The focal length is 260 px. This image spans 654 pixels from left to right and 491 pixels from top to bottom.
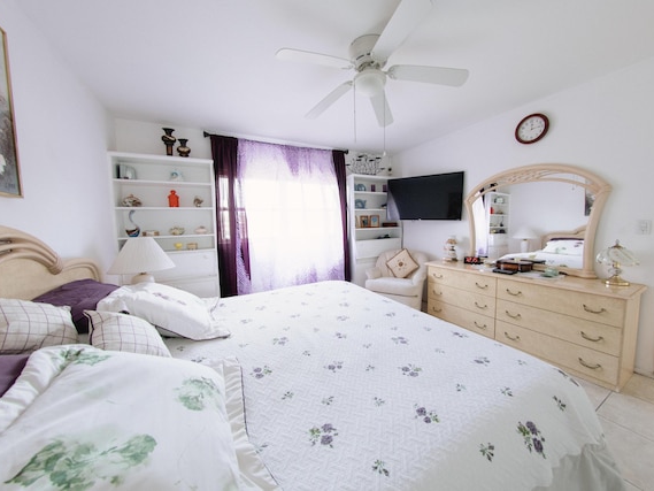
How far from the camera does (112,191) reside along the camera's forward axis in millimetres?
2527

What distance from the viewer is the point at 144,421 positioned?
1.89 feet

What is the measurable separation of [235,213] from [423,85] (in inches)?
92.2

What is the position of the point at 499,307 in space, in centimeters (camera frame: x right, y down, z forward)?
(165, 59, 237)

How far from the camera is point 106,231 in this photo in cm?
238

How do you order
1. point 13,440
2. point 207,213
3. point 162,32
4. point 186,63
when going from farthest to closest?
point 207,213 > point 186,63 > point 162,32 > point 13,440

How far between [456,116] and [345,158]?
62.9 inches

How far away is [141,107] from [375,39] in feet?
7.34

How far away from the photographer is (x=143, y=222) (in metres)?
2.88

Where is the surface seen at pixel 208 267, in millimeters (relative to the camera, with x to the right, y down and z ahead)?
(-1304, 243, 2906)

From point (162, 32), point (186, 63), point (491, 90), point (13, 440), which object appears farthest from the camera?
point (491, 90)

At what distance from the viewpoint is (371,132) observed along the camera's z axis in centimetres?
318

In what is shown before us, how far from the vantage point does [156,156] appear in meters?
2.64

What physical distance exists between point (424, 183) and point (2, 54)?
3.54 meters

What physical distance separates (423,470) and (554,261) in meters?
2.56

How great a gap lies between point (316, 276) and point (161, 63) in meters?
2.67

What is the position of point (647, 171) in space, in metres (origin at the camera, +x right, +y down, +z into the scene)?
(2.40, -0.55, 1.81)

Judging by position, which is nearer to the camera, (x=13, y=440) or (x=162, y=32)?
(x=13, y=440)

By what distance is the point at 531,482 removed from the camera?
716 millimetres

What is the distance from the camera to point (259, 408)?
92cm

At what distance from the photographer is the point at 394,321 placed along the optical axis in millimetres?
1613

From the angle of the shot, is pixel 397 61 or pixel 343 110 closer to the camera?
pixel 397 61

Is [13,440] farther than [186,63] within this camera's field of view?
No
